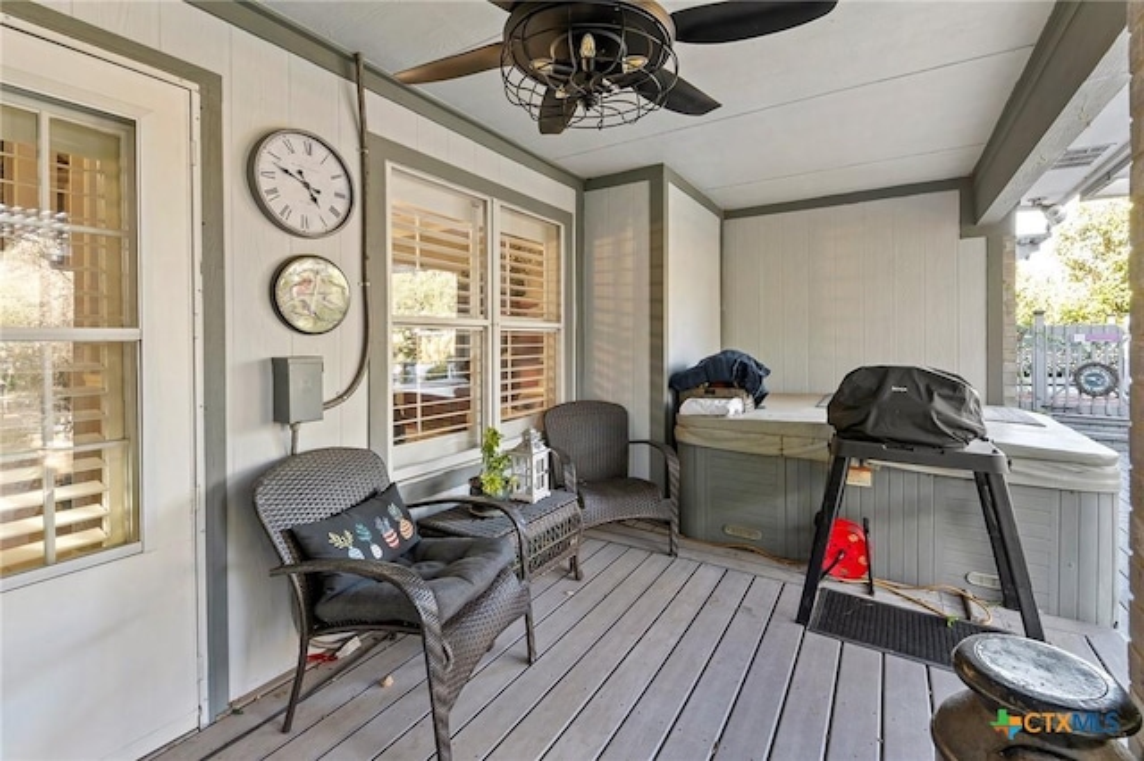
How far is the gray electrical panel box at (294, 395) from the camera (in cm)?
210.5
